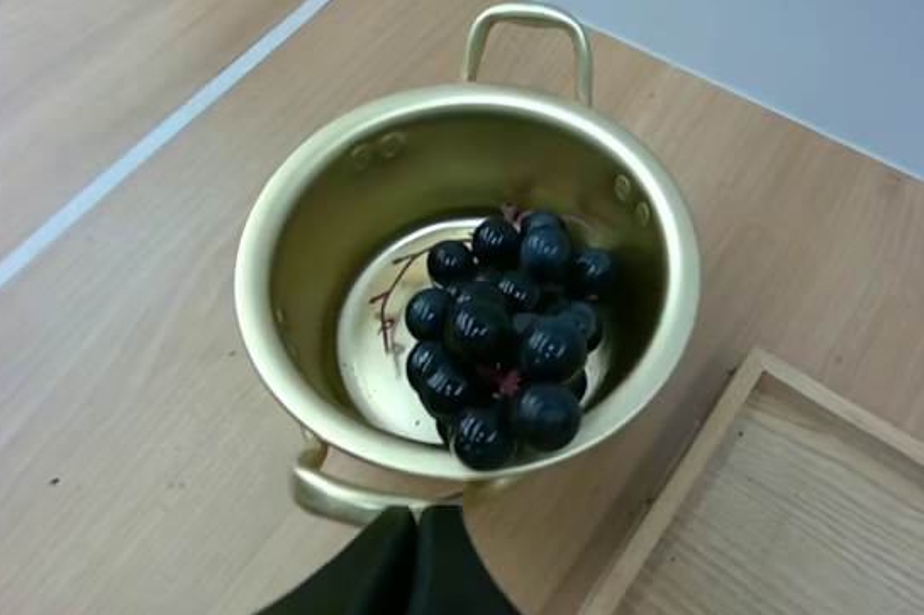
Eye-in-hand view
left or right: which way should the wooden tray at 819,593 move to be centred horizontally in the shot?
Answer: left
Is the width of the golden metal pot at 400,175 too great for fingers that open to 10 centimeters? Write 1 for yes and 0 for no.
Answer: 1
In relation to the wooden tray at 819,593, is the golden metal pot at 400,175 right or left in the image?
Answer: left
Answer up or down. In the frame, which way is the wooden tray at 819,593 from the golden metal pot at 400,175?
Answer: down
